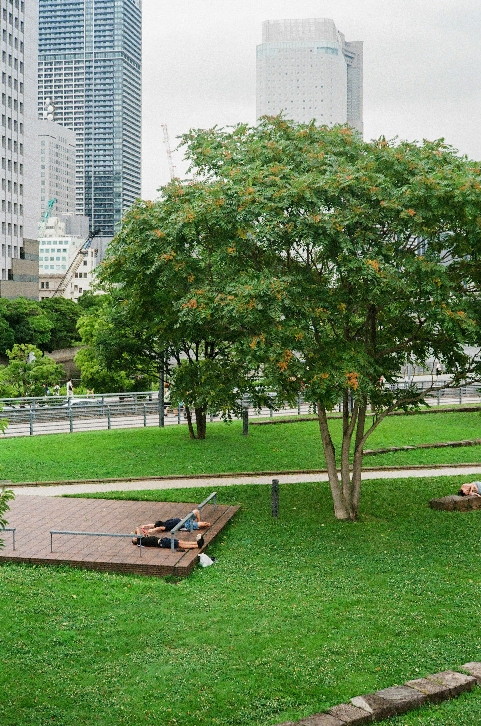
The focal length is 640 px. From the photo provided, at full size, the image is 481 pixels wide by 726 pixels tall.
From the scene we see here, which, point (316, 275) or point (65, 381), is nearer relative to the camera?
point (316, 275)

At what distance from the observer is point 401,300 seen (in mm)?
12594

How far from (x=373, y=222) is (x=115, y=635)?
7.81m

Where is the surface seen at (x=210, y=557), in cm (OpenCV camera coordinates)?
(-56, 363, 1202)

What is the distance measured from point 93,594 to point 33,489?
24.0ft

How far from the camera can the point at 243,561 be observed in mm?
11812

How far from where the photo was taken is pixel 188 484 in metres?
17.2

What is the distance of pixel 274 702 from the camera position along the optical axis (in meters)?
7.34

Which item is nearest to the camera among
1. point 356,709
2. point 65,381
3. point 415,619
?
point 356,709

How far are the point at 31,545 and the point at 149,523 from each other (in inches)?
98.8

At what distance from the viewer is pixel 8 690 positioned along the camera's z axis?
296 inches

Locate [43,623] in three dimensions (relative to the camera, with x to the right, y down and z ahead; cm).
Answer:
(-283, 373, 925)

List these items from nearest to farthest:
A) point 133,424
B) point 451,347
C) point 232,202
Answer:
point 232,202 → point 451,347 → point 133,424

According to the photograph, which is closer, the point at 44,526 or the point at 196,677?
the point at 196,677

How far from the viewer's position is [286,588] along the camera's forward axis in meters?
10.6

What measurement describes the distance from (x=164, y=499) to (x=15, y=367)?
2579 cm

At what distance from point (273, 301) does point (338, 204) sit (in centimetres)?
207

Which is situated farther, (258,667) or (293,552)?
(293,552)

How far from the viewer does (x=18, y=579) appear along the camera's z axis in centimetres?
1064

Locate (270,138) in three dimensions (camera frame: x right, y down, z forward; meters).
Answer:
(0.62, -4.62, 13.30)

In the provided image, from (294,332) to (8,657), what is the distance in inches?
254

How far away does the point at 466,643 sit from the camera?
8719 mm

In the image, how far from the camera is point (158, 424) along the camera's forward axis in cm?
2823
